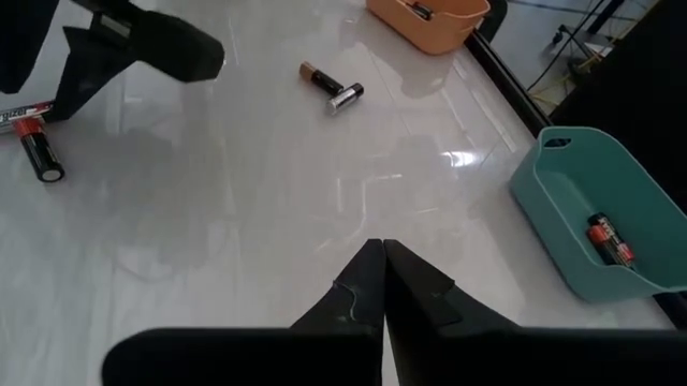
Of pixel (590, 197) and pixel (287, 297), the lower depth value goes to pixel (287, 297).
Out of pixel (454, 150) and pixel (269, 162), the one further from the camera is pixel (454, 150).
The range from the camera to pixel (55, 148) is 9.5 inches.
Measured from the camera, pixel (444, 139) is 14.1 inches away.
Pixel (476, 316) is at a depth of 2.4 inches.
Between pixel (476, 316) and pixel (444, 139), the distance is 12.5 inches.
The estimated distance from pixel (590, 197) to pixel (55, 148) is 18.2 inches.
